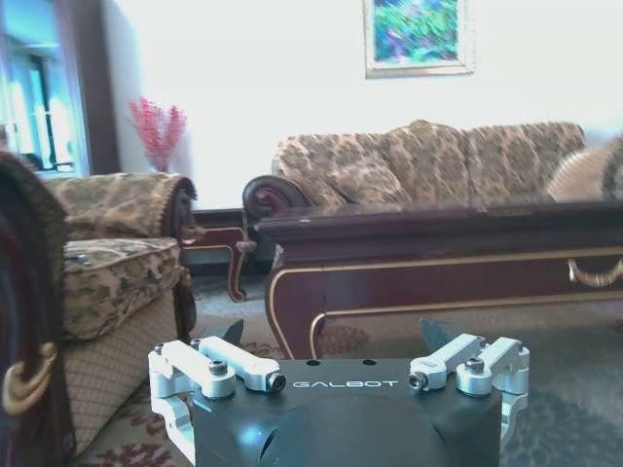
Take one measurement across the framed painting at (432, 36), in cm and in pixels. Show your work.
True size: about 76.3 cm
Opposite edges: (365, 39), (473, 35)
Apparent size = sqrt((473 - 365)^2 + (39 - 35)^2) = 108 px
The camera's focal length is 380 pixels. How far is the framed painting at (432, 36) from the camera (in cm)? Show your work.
Distance = focal length * true size / apparent size = 380 * 76.3 / 108 = 268.5 cm
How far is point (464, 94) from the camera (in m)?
2.74
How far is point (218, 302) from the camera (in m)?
2.07
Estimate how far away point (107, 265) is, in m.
0.83
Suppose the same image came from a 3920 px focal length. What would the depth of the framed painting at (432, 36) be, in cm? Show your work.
Distance = focal length * true size / apparent size = 3920 * 76.3 / 108 = 2769.4 cm
